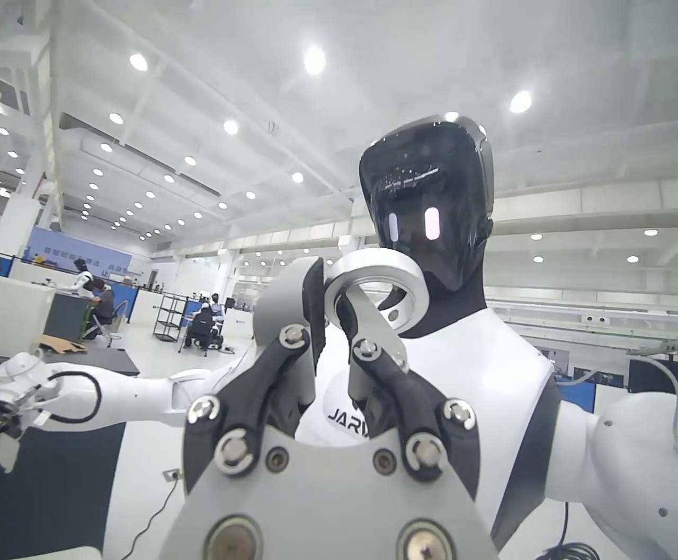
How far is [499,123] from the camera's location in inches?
158.08

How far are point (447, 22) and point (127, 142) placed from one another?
22.599ft

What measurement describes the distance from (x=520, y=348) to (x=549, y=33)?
4.814 metres

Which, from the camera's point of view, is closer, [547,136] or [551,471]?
[551,471]

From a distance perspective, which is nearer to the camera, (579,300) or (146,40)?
(146,40)

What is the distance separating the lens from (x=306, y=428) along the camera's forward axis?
0.275 m

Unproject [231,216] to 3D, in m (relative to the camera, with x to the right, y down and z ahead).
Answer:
(-3.124, -2.112, 7.932)

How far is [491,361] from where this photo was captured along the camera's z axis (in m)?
0.250

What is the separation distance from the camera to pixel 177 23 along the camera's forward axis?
3.430 metres

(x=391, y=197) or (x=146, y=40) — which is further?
(x=146, y=40)

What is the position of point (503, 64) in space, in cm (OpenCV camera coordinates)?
(241.7, -304.6, 325.1)

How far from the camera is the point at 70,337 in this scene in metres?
2.342

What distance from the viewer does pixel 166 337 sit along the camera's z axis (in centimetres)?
508.8

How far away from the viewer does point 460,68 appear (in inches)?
135.25

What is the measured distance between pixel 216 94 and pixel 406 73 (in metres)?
3.297

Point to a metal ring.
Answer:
(382, 262)

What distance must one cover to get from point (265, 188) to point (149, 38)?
356.1 centimetres

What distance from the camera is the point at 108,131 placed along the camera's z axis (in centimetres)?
537.5
